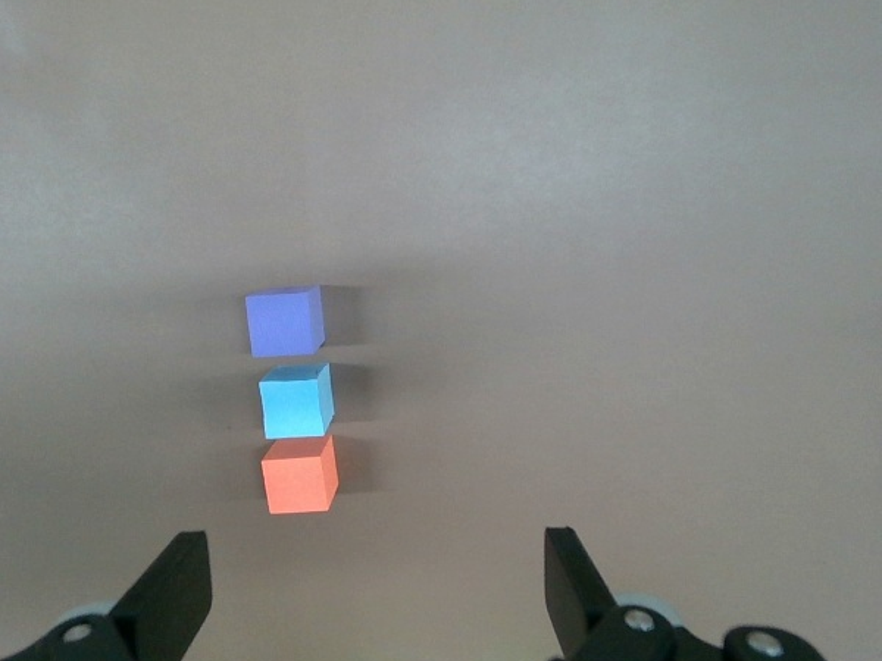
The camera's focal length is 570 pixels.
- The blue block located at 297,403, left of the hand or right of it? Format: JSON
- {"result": "left"}
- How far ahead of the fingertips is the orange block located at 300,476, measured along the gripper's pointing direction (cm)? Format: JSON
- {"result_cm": 40.0}
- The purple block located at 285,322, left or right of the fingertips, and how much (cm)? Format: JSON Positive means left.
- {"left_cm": 10.9}
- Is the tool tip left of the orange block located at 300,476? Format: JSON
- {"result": false}
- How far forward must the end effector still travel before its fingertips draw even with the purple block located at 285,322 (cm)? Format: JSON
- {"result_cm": 38.5}
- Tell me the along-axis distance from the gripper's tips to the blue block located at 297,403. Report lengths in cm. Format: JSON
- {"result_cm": 39.0}
